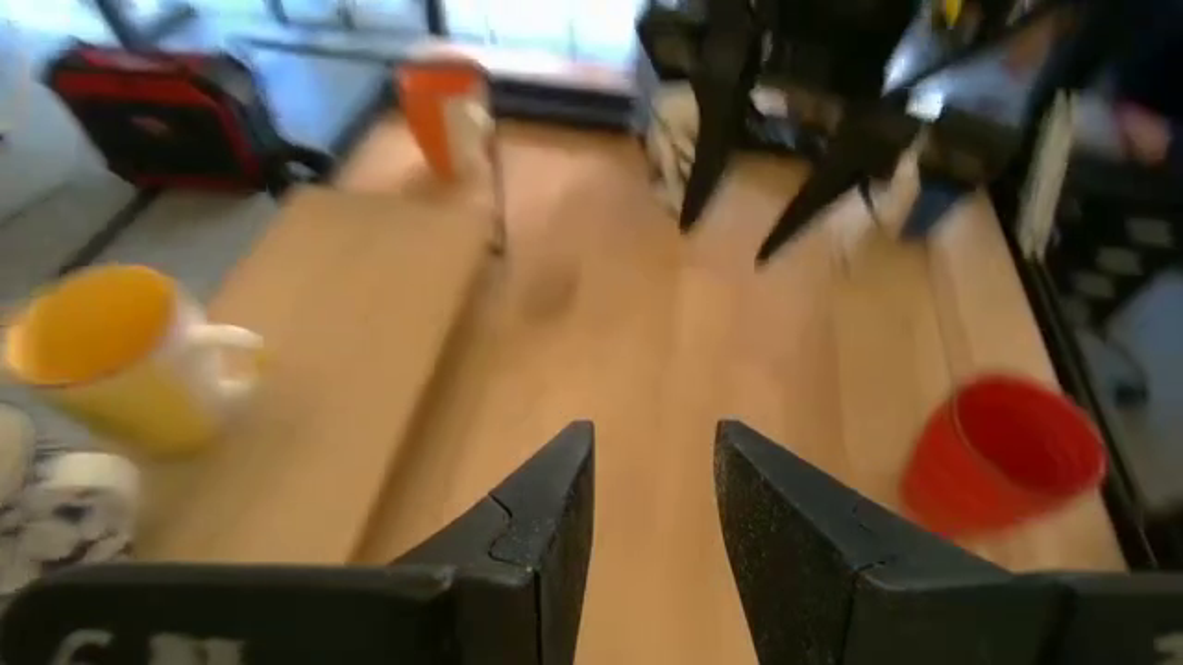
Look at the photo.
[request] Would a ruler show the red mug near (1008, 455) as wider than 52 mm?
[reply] yes
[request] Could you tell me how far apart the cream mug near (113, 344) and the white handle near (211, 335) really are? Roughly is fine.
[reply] 7 cm
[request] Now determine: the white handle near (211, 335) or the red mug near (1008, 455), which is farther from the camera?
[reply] the red mug
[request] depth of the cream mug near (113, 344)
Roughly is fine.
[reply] 35 cm
